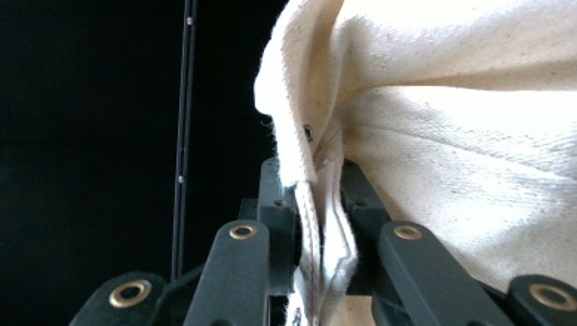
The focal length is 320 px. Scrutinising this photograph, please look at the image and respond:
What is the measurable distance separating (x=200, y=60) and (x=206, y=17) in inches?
5.48

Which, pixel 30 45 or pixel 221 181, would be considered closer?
pixel 30 45

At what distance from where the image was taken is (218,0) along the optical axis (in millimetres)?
1051

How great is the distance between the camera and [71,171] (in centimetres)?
102.0

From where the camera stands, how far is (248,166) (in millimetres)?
1236

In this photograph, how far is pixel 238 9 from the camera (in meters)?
1.081

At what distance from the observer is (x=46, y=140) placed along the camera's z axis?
0.974 m

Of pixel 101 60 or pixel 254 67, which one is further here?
pixel 254 67

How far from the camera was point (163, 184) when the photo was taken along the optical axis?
1.132 m

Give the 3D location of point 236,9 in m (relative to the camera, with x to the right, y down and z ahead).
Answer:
(-0.176, -0.520, 1.080)

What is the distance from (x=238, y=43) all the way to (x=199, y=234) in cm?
71.9

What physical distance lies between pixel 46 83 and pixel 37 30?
15.0cm

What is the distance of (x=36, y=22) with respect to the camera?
2.945ft

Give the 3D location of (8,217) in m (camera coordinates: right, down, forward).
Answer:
(-0.879, 0.170, 0.979)

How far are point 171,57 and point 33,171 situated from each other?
0.561 m

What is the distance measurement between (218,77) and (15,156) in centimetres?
67.0

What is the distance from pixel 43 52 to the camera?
0.920 metres

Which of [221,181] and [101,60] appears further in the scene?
[221,181]

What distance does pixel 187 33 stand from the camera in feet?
3.378

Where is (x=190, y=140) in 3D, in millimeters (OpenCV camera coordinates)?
(-346, -81, 1129)

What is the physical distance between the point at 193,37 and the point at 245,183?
549mm
